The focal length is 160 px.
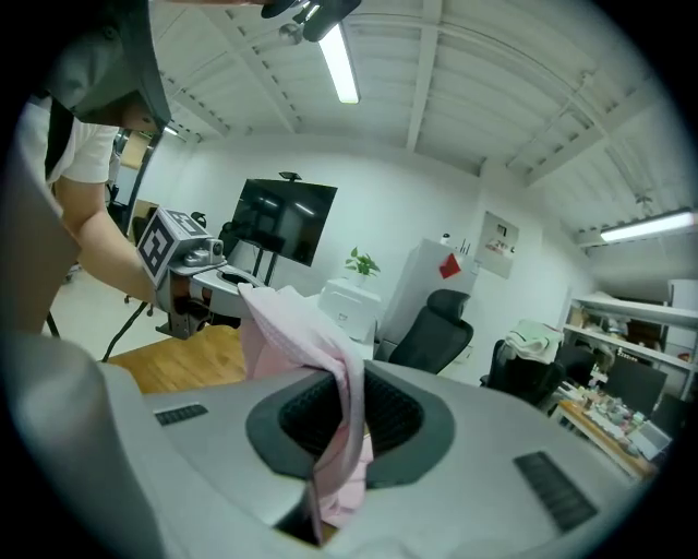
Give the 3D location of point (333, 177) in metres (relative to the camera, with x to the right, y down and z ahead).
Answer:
(-0.207, -1.211, 1.792)

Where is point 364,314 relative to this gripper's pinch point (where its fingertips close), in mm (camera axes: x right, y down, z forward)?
(82, 137, 740)

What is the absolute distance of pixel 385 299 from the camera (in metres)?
1.701

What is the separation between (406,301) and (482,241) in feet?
3.402

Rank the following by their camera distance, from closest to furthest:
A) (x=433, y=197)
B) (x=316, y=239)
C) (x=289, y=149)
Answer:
1. (x=316, y=239)
2. (x=433, y=197)
3. (x=289, y=149)

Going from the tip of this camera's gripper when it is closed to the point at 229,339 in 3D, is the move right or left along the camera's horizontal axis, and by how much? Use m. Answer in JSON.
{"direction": "left", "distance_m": 0.462}

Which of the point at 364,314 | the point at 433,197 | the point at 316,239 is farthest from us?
the point at 433,197

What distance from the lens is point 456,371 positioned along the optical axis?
1.439 m

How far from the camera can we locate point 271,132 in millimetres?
1968

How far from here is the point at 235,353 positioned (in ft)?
1.580

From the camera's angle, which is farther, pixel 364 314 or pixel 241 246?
pixel 241 246

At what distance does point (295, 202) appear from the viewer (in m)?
1.386

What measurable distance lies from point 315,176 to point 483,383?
106.66 inches

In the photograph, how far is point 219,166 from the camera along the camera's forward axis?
214.1cm

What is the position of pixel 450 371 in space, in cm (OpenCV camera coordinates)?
(106.2, 98.6, 145.1)

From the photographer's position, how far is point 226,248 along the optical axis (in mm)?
1910

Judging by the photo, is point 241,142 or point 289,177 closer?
point 289,177

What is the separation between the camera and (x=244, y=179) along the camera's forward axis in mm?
2025

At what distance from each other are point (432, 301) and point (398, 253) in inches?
30.70

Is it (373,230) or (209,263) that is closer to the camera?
(209,263)

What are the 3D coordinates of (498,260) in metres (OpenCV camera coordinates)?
(1.478, -0.180, 1.311)

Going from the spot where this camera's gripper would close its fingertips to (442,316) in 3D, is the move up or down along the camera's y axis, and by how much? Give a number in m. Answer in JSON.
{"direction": "down", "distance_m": 0.171}

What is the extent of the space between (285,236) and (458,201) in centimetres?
186.0

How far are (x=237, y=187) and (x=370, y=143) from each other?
6.655 feet

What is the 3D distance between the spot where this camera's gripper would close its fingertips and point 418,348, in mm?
1002

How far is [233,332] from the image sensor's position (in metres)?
0.579

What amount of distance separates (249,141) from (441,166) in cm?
298.3
